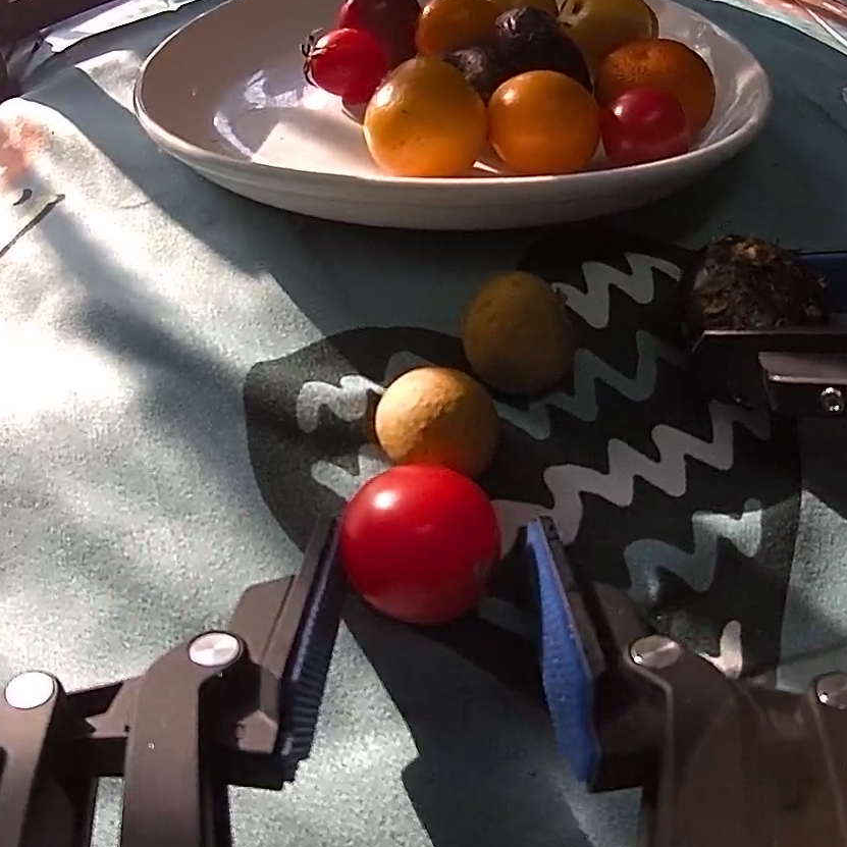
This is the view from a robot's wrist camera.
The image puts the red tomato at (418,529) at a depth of 4.2 inches.
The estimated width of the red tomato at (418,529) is 1.1 inches.
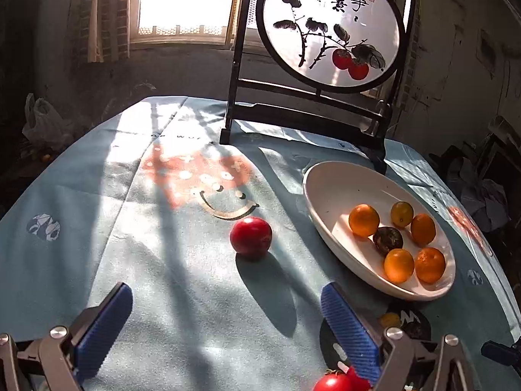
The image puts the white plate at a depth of 12.8 inches.
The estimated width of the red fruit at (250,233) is 1.5 inches.
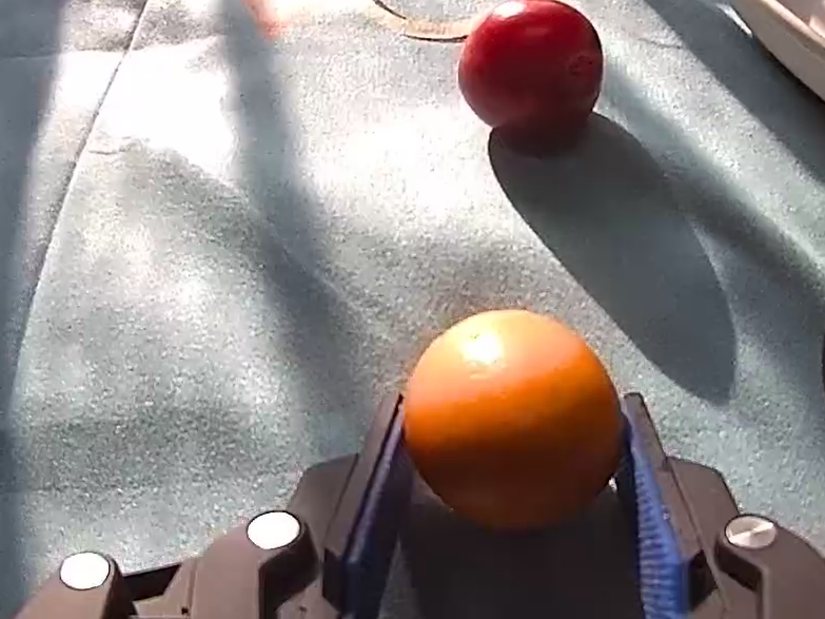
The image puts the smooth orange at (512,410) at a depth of 3.8 inches.
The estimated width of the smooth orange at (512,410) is 1.5 inches.
